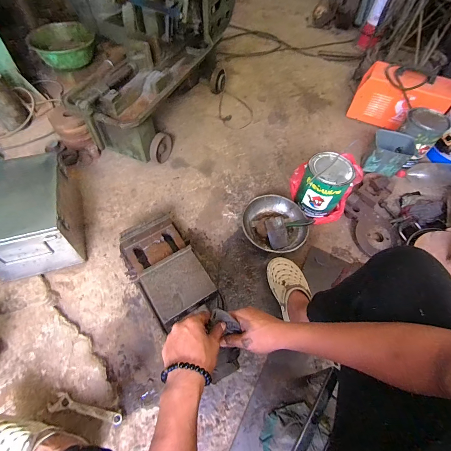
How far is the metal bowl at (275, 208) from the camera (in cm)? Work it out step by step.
Endpoints: (241, 227), (309, 227)
True span ≈ 25.8 cm
Span in the image = 309 − 241 = 68 px
Focal length ≈ 260 px
Distance = focal length × true span / span in the image = 260 × 25.8 / 68 = 98.6 cm
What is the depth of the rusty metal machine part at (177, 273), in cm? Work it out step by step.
Endpoints: (135, 226), (190, 313)
True span ≈ 33.8 cm
Span in the image = √((190 − 135)² + (313 − 226)²) = 103 px
Distance = focal length × true span / span in the image = 260 × 33.8 / 103 = 85.3 cm
